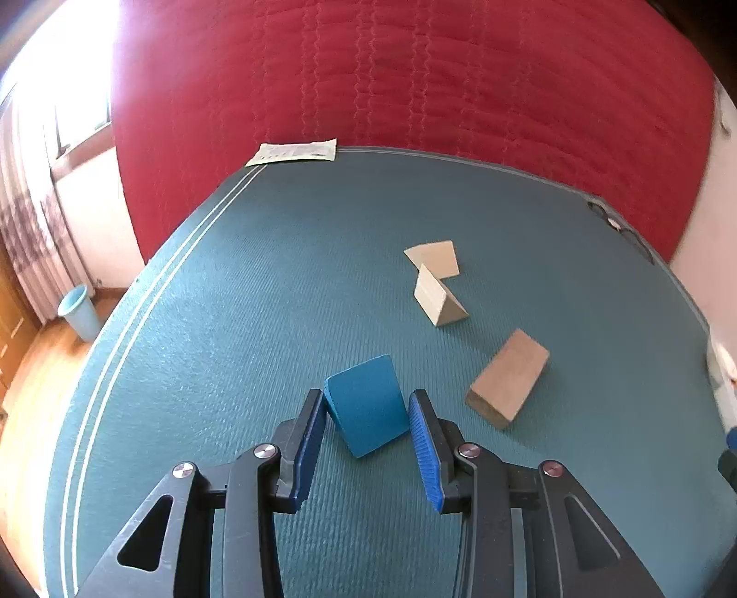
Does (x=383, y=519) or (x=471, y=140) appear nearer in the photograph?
(x=383, y=519)

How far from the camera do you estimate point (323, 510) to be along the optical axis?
10.1cm

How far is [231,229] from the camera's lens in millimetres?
246

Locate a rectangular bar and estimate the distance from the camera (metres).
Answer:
(509, 375), 0.136 metres

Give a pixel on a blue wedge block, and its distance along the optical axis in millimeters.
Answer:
(365, 414), 113 millimeters

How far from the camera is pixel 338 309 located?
0.592ft

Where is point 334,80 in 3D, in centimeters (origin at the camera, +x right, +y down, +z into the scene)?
(-6.5, -44.3, 37.5)

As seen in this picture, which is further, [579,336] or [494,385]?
[579,336]

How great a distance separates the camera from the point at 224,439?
11.8 cm

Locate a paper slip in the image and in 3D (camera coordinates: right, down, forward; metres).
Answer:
(295,152), at (-0.125, -0.286, 0.402)

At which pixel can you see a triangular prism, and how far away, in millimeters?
[438,299], 165 millimeters

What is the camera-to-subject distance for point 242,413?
0.424 feet

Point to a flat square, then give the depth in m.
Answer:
(435, 257), 0.204 m

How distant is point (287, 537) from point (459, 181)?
434mm

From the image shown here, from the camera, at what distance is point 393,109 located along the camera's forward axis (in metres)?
0.42

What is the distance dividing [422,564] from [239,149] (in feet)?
2.16

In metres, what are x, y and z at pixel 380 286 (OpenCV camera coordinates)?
(0.008, -0.026, 0.198)

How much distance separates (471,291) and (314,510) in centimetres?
17.5

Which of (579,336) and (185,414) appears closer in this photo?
(185,414)

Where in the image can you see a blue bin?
(78, 313)

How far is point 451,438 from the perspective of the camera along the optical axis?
0.292 feet

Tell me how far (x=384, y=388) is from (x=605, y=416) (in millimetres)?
154

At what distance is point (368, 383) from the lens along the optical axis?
0.11 metres
